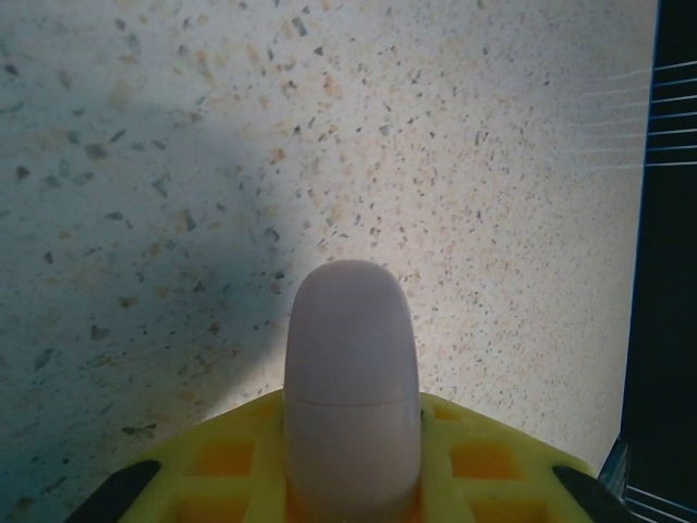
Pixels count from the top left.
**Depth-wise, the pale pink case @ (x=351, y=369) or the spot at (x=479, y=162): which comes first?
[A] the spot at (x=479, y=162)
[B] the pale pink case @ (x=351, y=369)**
B

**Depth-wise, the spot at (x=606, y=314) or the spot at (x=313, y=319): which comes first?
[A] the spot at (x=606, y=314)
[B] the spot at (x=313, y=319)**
B

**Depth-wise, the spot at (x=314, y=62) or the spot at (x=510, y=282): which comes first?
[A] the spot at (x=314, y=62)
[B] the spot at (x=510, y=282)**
A

